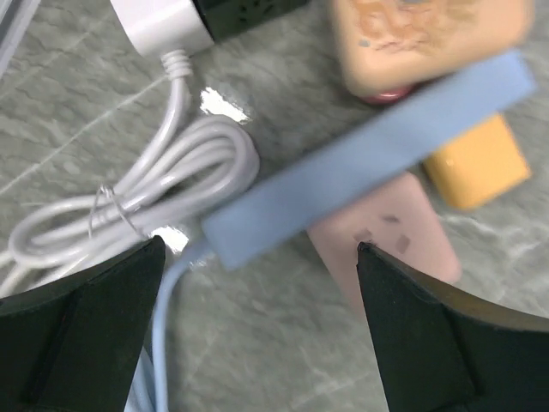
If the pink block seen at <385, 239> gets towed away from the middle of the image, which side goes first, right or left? right
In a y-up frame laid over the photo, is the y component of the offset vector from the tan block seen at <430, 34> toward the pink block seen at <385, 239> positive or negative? negative
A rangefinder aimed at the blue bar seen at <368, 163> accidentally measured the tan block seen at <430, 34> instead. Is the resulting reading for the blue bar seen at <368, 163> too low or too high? too low
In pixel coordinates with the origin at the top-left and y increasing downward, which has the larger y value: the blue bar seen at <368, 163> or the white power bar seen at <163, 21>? the blue bar
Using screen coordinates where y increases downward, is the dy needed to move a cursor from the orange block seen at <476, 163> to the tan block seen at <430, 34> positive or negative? negative
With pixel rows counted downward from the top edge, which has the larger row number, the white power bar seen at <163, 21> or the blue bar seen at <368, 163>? the blue bar
